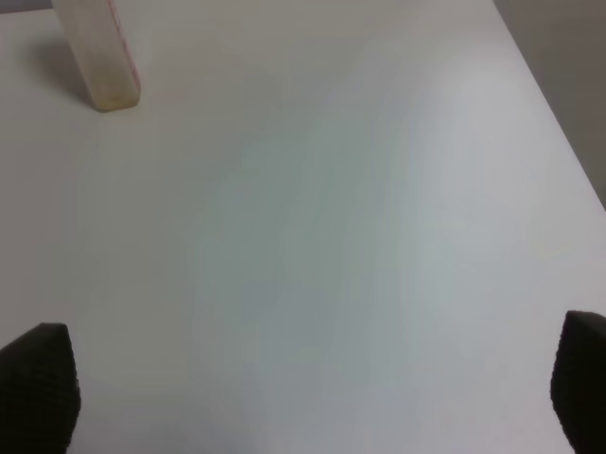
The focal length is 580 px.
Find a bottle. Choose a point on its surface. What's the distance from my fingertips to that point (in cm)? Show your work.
Where the fingertips would meet: at (316, 371), depth ~ 12.0 cm
Bottle: at (99, 57), depth ~ 45.9 cm
Forward = object depth - fingertip depth = 45.9 - 12.0 = 33.9 cm
Right of the fingertips ~ -16.4 cm
Down from the fingertips ~ -16.4 cm
Total distance = sqrt(forward**2 + right**2 + down**2) = sqrt(33.9**2 + (-16.4)**2 + (-16.4)**2) = 41.1 cm
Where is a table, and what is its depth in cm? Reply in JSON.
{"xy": [330, 235], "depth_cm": 42.0}
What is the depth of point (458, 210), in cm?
44.0
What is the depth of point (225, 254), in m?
0.406
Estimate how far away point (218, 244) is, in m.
0.412
